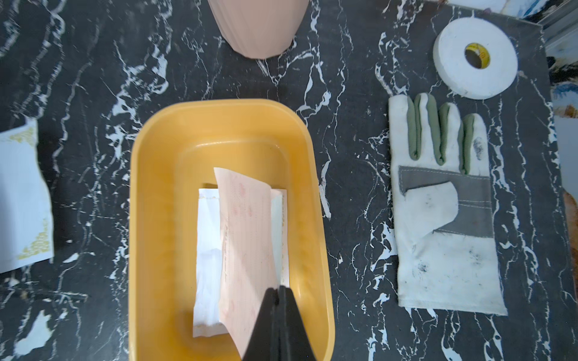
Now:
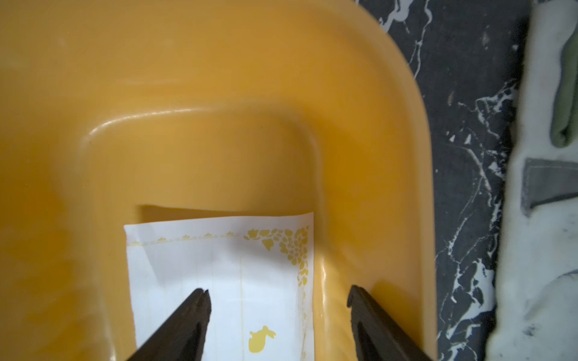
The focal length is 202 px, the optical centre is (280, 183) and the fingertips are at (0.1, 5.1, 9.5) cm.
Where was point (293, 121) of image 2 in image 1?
[276, 147]
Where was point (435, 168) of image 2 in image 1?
[349, 170]
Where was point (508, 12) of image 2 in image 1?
[378, 100]
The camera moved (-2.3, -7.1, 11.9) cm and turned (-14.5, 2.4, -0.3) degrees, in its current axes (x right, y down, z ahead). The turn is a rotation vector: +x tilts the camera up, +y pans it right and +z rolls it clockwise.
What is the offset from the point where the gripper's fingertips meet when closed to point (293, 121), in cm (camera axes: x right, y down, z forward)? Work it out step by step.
Same point in image 1: (276, 147)
Lens distortion: small, but non-square pixels can throw off triangulation
Depth by eye ≈ 11.3 cm
Right of the camera ≈ 0.8 cm
Down from the camera ≈ -3.2 cm
Offset = (right, down, depth) − fingertips = (0.8, -3.2, 11.3) − (0.1, 5.1, 9.5) = (0.7, -8.3, 1.8) cm
Between the fingers? no
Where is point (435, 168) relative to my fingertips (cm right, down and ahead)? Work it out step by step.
Same point in image 1: (349, 170)
Lens distortion: small
Without the rotation = (349, 170) rotated by (14.5, -2.4, 0.3) degrees = (343, 118)
Disparity in x = 343 − 435 = -92 px
Pixels from centre = 343 − 280 = 63 px
Depth = (focal length × move right − pixels from centre × move ahead) ÷ disparity = (202 × (-2.3) − 63 × 11.9) ÷ (-92) = (-464.6 − 749.7) ÷ (-92) = -1214.3 ÷ (-92) = 13.2 cm
Right of the camera = (x − centre x) × depth ÷ focal length = (435 − 280) × 13.2 ÷ 202 = 10.1 cm
Down from the camera = (y − centre y) × depth ÷ focal length = (168 − 183) × 13.2 ÷ 202 = -1.0 cm
Offset = (right, down, depth) − fingertips = (10.1, -1.0, 13.2) − (0.1, 5.1, 9.5) = (10.0, -6.1, 3.7) cm
Between the fingers? no
